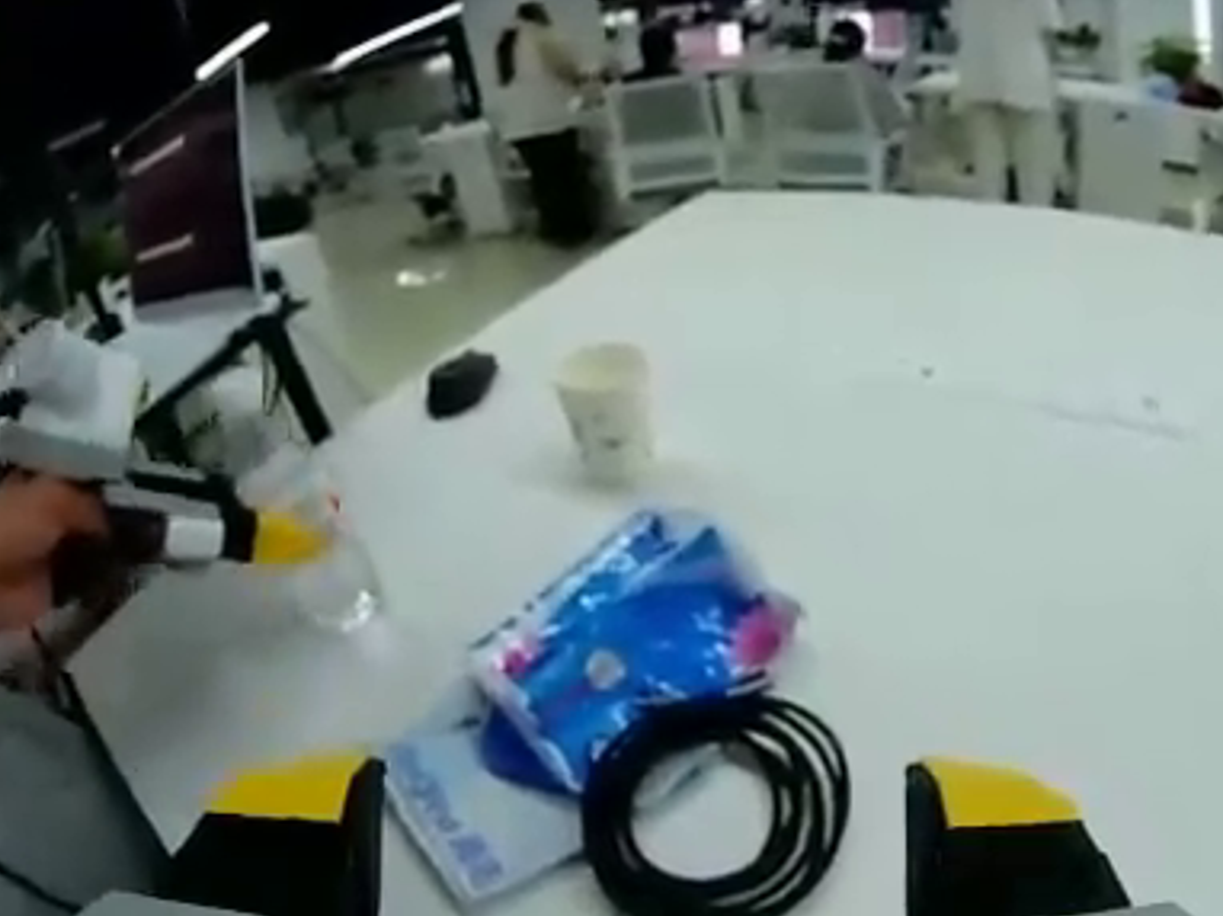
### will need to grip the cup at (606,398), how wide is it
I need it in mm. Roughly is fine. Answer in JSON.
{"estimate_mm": 53}

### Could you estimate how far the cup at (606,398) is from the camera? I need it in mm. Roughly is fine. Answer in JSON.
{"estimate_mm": 438}

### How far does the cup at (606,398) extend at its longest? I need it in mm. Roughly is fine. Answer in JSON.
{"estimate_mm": 102}

